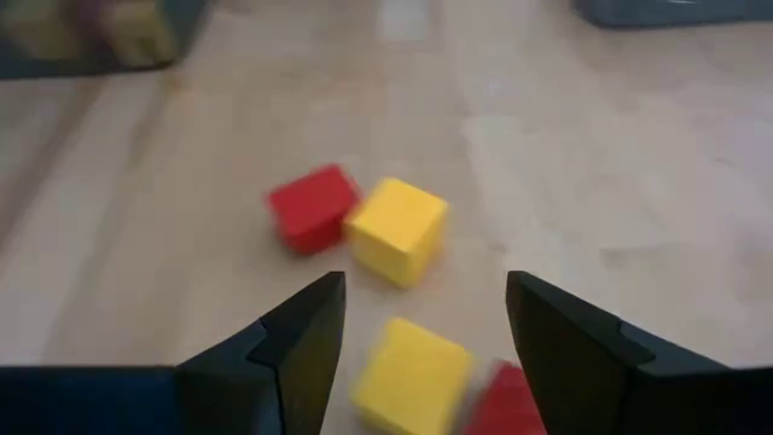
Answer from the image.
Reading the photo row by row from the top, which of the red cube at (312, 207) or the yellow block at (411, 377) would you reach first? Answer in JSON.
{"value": "the red cube"}
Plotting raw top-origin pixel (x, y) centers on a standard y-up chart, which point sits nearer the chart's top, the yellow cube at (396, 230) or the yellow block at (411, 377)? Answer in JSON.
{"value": "the yellow block"}
